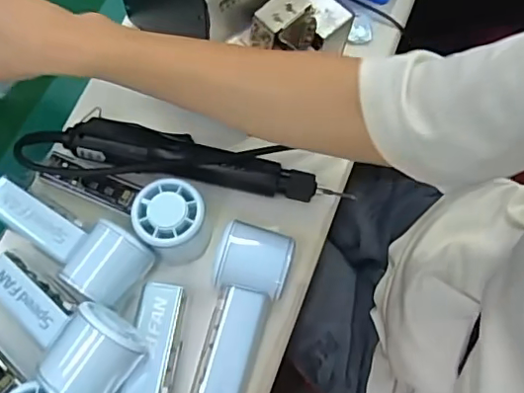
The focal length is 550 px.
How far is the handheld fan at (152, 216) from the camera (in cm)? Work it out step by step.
Edge pixels: (52, 152), (200, 255)
True size parallel to the image plane: about 15.6 cm
Apparent size = sqrt((200 - 52)^2 + (255 - 152)^2) = 180 px
Depth = focal length * true size / apparent size = 550 * 15.6 / 180 = 47.7 cm
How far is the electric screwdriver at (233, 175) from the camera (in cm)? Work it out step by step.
Edge pixels: (67, 138), (351, 195)
True size parallel to the image plane: about 26.4 cm
Apparent size = sqrt((351 - 67)^2 + (195 - 138)^2) = 290 px
Depth = focal length * true size / apparent size = 550 * 26.4 / 290 = 50.1 cm
